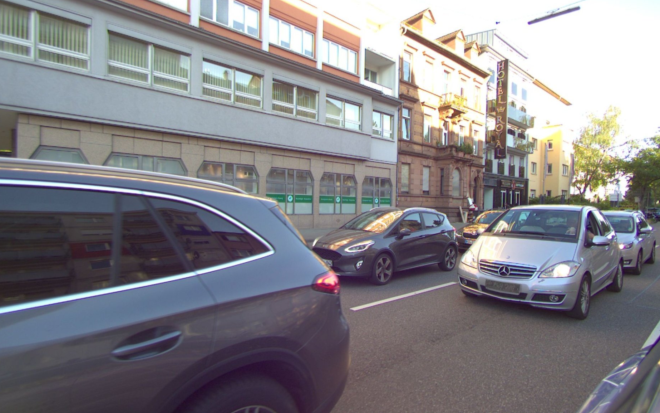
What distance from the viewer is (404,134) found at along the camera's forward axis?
25.8 metres

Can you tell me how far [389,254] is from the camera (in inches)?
277

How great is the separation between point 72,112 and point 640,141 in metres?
54.9

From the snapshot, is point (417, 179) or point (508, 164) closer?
point (417, 179)

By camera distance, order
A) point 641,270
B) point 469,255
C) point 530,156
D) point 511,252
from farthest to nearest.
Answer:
point 530,156
point 641,270
point 469,255
point 511,252

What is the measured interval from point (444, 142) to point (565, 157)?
965 inches

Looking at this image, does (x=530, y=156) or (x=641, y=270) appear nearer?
(x=641, y=270)

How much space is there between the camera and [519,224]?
7.09 meters

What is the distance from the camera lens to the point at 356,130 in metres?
20.7

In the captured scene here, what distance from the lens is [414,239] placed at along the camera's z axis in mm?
7488

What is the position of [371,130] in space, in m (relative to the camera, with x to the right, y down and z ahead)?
(2.53, -4.44, 21.62)

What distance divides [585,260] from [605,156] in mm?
49124

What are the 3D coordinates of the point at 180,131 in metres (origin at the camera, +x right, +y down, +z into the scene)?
(-5.97, -2.90, 14.18)

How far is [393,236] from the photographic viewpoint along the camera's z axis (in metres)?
7.19

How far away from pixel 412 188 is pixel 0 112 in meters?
21.7

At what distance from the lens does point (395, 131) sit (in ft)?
77.8

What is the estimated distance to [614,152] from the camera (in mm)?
44102

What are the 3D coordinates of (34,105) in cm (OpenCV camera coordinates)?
(-930, -304, 1112)

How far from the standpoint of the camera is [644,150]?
39.8 meters

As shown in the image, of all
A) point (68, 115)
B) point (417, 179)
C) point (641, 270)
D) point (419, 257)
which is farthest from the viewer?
point (417, 179)

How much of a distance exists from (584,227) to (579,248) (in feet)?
5.18

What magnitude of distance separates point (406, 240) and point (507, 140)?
94.1 feet

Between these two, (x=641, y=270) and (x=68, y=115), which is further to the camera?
(x=68, y=115)
